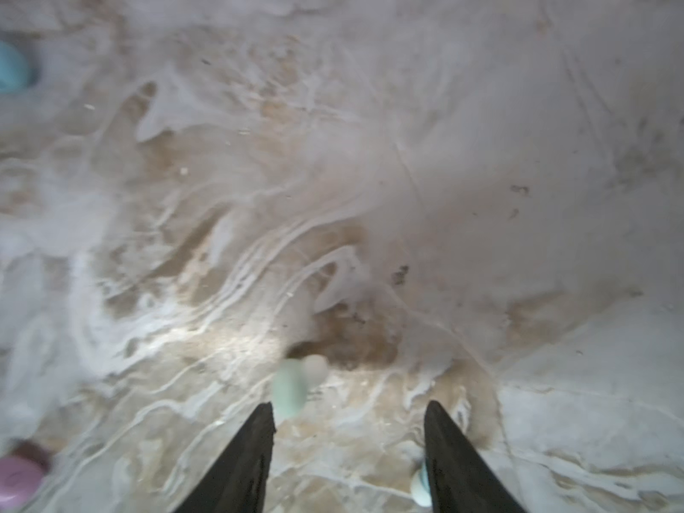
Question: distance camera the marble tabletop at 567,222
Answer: 11.7 centimetres

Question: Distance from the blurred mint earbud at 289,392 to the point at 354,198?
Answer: 8.2 centimetres

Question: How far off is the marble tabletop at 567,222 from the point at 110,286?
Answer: 19.3 centimetres

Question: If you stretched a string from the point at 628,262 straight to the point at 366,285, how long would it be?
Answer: 11.2 centimetres

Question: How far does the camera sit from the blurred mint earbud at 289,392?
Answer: 12.6 centimetres

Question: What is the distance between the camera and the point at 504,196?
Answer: 11.5 centimetres

